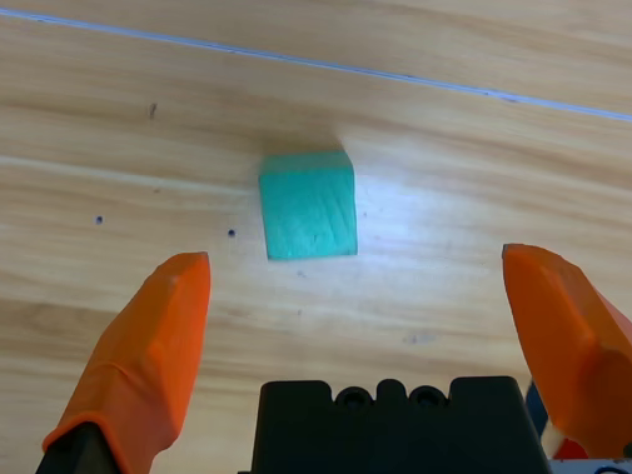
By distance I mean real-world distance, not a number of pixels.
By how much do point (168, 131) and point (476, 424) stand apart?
0.21 m

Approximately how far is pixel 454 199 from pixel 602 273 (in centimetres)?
10.0

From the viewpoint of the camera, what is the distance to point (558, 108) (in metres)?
0.24

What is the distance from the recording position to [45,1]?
21.7 centimetres

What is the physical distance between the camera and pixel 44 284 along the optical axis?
26.3 centimetres

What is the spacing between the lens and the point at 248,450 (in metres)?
0.31

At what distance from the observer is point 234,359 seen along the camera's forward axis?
28.3cm

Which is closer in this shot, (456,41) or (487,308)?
(456,41)

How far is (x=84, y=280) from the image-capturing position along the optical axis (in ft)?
0.86

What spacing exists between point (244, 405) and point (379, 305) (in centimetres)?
10.2

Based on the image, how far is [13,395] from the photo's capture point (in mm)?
285

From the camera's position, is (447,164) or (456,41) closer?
(456,41)

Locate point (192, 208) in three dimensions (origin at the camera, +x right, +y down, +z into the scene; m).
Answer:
(-0.063, -0.015, 0.251)

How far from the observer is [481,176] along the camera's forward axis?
25.1cm

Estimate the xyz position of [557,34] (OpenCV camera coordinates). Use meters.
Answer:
(0.114, -0.096, 0.229)

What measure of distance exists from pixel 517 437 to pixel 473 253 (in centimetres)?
20.8

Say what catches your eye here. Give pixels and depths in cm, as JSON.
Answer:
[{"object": "green cube", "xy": [309, 204], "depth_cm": 21.0}]
